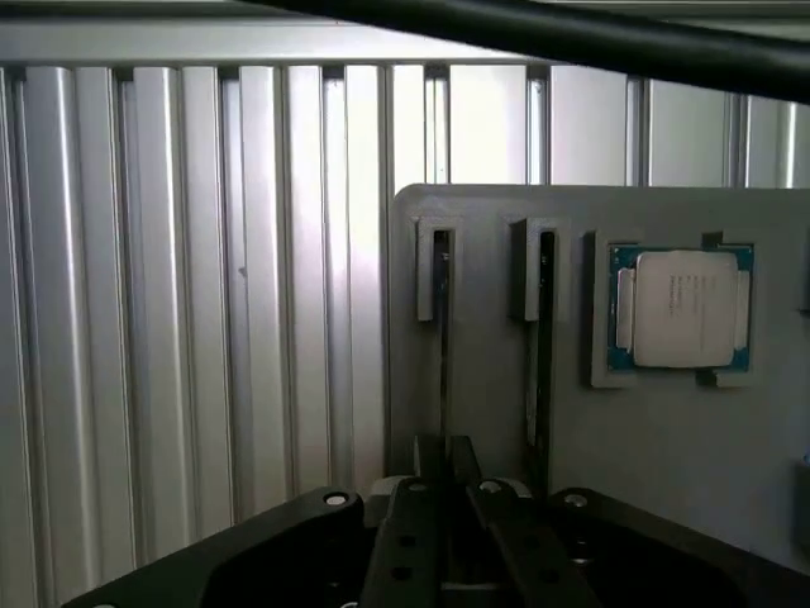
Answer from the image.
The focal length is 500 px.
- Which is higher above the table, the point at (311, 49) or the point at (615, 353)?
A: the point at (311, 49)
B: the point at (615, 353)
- B: the point at (615, 353)
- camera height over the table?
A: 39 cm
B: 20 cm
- B: 20 cm
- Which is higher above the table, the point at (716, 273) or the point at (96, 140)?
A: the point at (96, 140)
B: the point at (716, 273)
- B: the point at (716, 273)
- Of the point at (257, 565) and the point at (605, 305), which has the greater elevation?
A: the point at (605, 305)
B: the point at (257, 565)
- B: the point at (257, 565)
